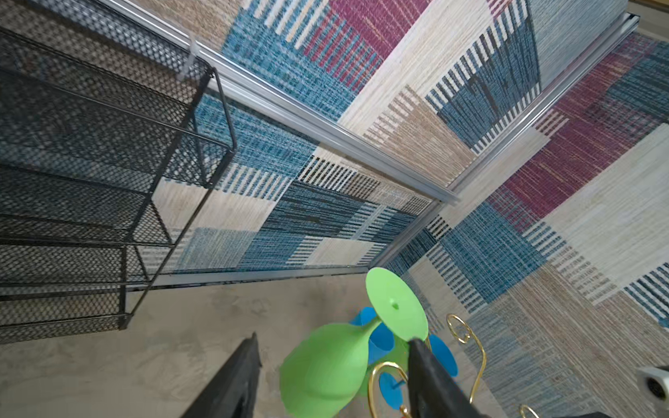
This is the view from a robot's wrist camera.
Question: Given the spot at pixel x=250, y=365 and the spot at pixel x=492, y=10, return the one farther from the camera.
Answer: The spot at pixel x=492, y=10.

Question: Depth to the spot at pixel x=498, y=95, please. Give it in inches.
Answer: 24.8 inches.

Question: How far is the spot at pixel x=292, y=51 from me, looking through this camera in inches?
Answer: 13.4 inches.

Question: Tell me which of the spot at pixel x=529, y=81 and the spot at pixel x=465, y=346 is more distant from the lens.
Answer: The spot at pixel x=465, y=346.

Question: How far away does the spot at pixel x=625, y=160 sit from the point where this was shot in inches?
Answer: 24.9 inches.

